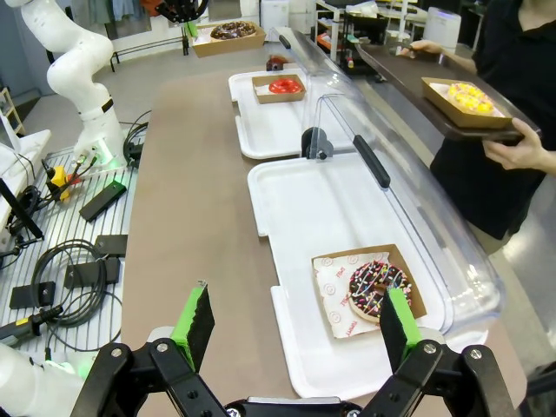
distance from camera to point (407,367)?
Answer: Close to 88 millimetres.
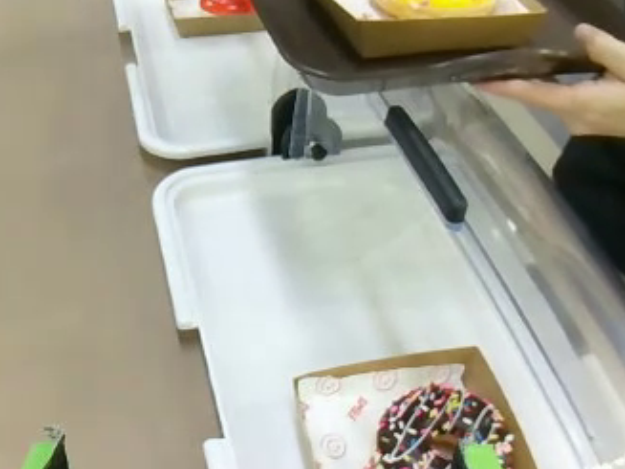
distance from camera to point (184,318)?
Answer: Close to 502 millimetres.
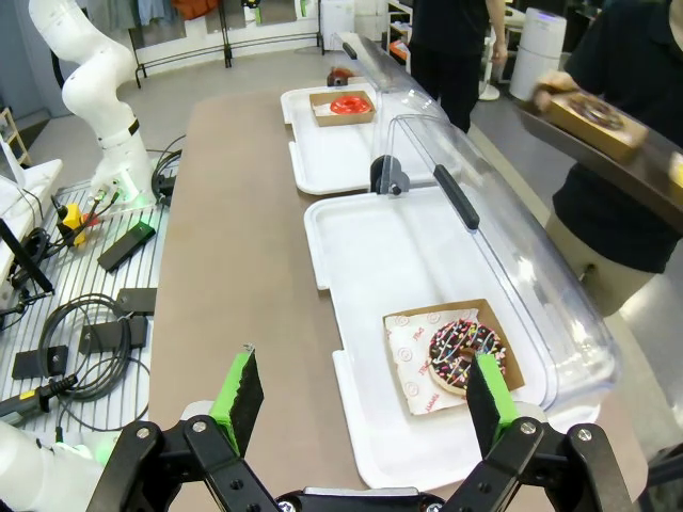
distance from camera to point (99,293)?
Answer: Close to 688 millimetres.
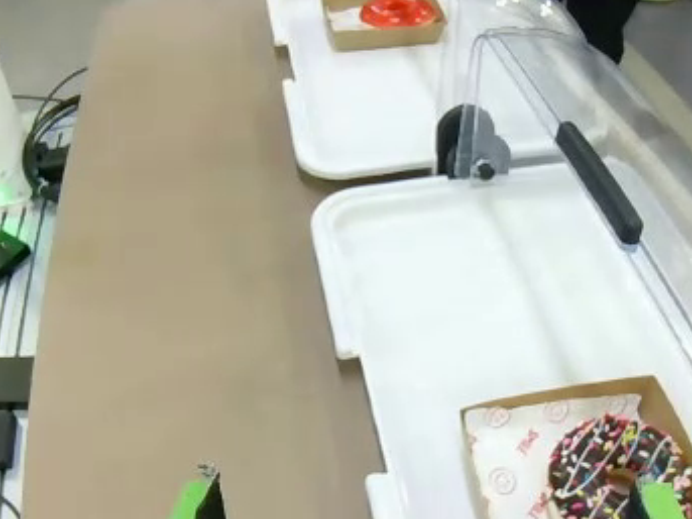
distance from camera to point (406,223)?
Answer: Close to 626 millimetres.
